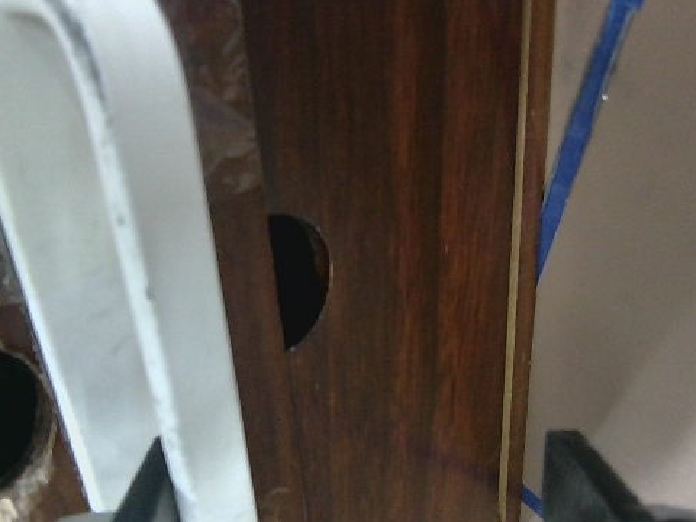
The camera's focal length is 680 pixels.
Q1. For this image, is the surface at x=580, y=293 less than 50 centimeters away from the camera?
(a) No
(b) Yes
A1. b

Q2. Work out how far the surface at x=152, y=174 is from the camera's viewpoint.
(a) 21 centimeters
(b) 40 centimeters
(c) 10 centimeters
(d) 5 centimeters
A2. c

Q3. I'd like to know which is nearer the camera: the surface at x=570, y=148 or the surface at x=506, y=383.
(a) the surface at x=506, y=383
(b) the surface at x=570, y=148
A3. b

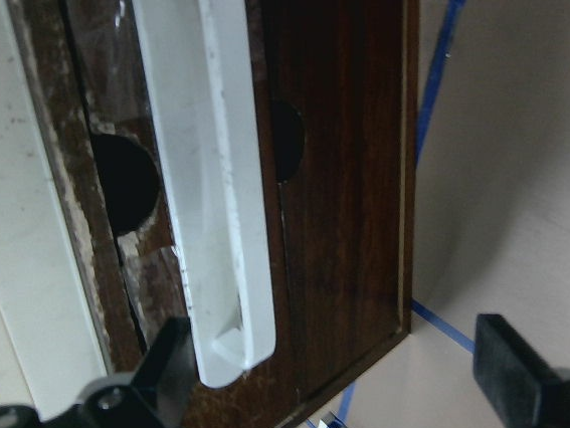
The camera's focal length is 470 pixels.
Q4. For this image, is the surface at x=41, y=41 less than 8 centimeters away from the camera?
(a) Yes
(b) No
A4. b

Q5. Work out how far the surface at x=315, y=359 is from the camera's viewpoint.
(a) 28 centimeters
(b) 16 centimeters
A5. a

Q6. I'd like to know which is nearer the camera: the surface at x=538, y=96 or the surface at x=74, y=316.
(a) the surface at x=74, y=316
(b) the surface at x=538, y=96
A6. a

